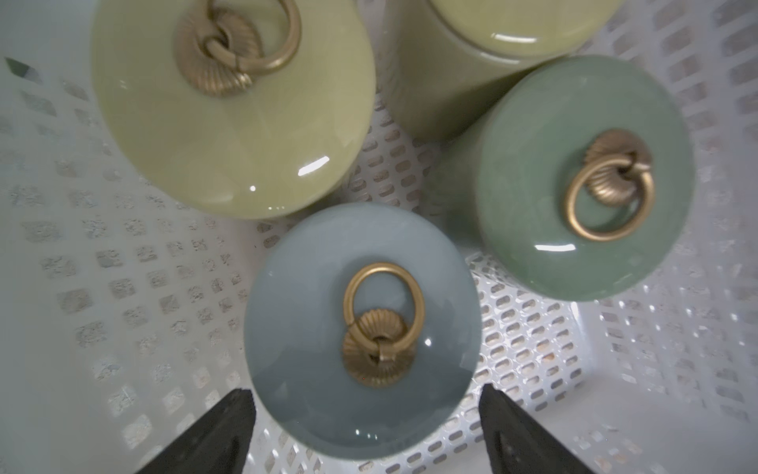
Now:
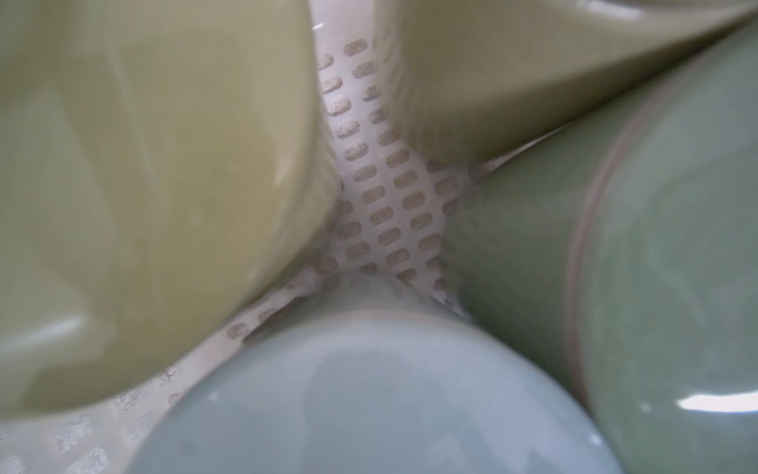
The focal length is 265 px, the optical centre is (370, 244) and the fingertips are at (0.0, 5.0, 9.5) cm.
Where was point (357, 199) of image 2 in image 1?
[364, 163]
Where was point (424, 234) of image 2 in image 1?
[410, 189]
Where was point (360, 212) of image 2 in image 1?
[365, 173]
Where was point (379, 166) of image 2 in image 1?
[380, 142]
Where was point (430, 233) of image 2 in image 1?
[414, 189]
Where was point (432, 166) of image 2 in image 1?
[416, 142]
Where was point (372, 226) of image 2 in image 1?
[374, 183]
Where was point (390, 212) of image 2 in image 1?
[386, 173]
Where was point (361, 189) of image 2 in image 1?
[367, 156]
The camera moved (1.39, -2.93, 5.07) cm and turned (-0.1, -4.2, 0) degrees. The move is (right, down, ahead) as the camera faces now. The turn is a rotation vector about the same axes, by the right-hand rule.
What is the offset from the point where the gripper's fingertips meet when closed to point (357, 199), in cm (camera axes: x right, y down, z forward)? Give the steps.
In image 1: (364, 163)
Lens distortion: small, but non-square pixels can throw off triangulation
Estimated depth ≈ 11.6 cm
Right of the camera = (x - centre x) × depth / focal length = (357 - 370) × 11.6 / 265 = -0.6 cm
Down from the camera = (y - centre y) × depth / focal length = (199 - 244) × 11.6 / 265 = -2.0 cm
From the fingertips = (right, down, depth) - fingertips = (-0.6, -2.0, 11.6) - (0.0, 5.0, 9.5) = (-0.6, -7.0, 2.1) cm
Would the fingertips close on that exact spot? no
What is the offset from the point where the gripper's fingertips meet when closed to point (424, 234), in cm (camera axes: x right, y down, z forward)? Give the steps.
In image 1: (410, 189)
Lens distortion: small, but non-square pixels can throw off triangulation
Estimated depth ≈ 11.8 cm
Right of the camera = (x - centre x) × depth / focal length = (424 - 370) × 11.8 / 265 = 2.4 cm
Down from the camera = (y - centre y) × depth / focal length = (234 - 244) × 11.8 / 265 = -0.4 cm
From the fingertips = (right, down, depth) - fingertips = (2.4, -0.4, 11.8) - (0.0, 5.0, 9.5) = (2.4, -5.4, 2.3) cm
Would the fingertips close on that exact spot? no
